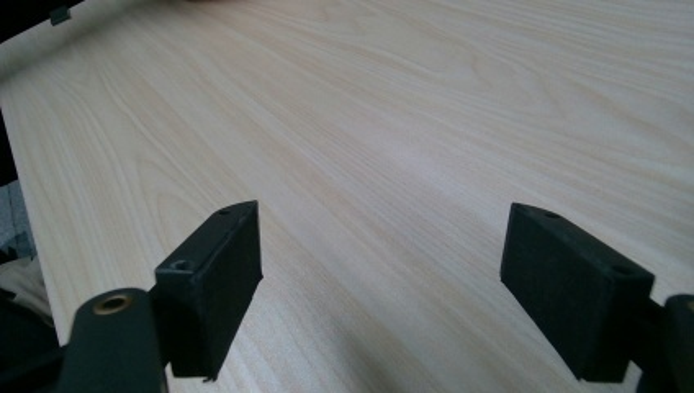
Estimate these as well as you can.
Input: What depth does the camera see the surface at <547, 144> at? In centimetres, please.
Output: About 15.6 centimetres.
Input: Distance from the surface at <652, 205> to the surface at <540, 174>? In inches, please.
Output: About 1.5 inches.
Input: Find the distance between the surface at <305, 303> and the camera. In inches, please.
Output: About 5.5 inches.
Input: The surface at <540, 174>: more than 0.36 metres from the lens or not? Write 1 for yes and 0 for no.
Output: 0
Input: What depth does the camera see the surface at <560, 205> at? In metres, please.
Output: About 0.139 metres.
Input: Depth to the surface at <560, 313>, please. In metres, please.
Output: About 0.076 metres.
